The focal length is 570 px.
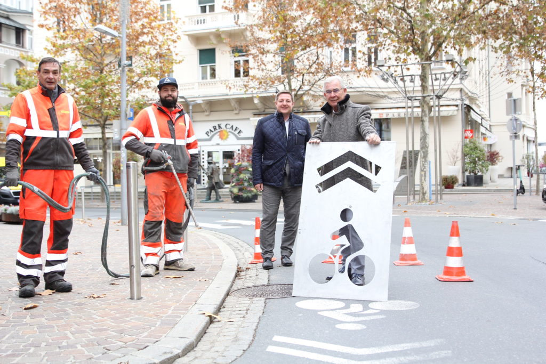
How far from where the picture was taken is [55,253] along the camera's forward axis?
5.19 m

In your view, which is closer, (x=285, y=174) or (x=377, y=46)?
(x=285, y=174)

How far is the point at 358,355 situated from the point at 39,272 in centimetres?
307

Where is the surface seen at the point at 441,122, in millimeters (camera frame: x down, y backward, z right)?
(-3183, -30484, 8994)

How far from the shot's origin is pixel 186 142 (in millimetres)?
6379

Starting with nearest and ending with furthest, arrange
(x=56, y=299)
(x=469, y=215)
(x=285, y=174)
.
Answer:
(x=56, y=299) < (x=285, y=174) < (x=469, y=215)

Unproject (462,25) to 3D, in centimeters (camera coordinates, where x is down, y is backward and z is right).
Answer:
(-464, -1698, 561)

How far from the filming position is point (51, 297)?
491 centimetres

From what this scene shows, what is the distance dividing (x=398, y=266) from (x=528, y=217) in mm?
8267

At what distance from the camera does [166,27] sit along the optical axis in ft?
86.0

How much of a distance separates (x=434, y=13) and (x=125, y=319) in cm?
1553

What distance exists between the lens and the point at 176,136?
612cm

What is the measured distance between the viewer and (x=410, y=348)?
141 inches

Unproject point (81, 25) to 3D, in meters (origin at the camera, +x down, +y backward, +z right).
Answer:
(-7.43, -27.19, -9.11)

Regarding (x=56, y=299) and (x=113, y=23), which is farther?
(x=113, y=23)

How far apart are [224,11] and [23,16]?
23815mm

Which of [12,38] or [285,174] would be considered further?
[12,38]

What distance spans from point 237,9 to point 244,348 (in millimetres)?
21453

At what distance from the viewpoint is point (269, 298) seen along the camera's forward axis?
16.7ft

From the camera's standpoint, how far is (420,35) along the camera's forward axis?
18.2 m

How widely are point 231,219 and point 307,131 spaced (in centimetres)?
927

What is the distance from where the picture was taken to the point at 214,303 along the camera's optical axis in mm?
4688

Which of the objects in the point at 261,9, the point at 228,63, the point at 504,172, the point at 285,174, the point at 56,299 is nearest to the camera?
the point at 56,299
